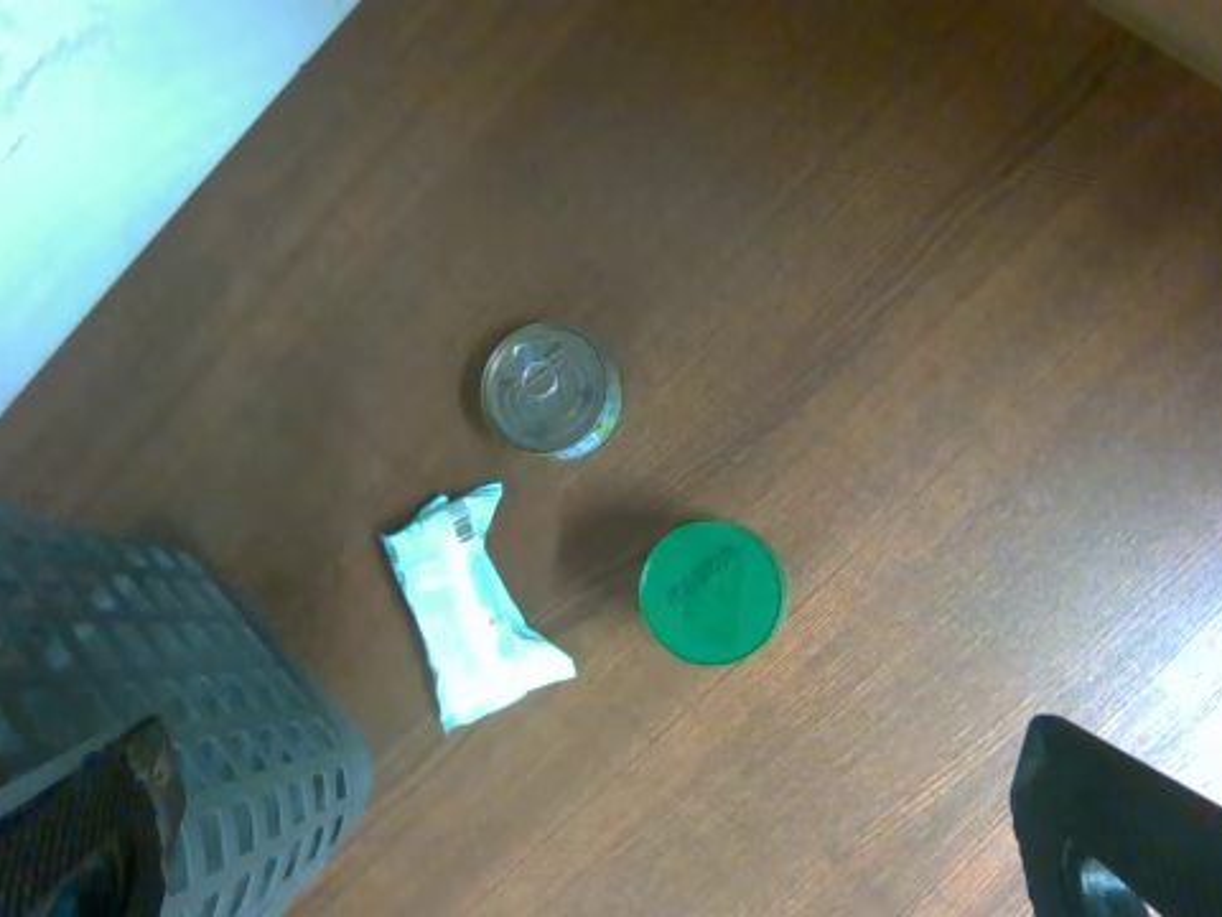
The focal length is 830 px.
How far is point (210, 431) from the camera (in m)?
0.557
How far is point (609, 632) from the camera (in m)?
0.469
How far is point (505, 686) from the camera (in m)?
0.456
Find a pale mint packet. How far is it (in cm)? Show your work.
Pixel: (492, 661)
Endpoints: (429, 501), (511, 702)
Apparent span = sqrt((511 - 429)^2 + (702 - 501)^2) = 217 px
Real span ≈ 12.2 cm
Depth = focal length * real span / apparent span = 830 * 12.2 / 217 = 46.7 cm
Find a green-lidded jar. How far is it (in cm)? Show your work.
Pixel: (714, 594)
Endpoints: (640, 593), (787, 593)
Apparent span = 787 - 640 = 147 px
Real span ≈ 6.7 cm
Depth = focal length * real span / apparent span = 830 * 6.7 / 147 = 37.8 cm
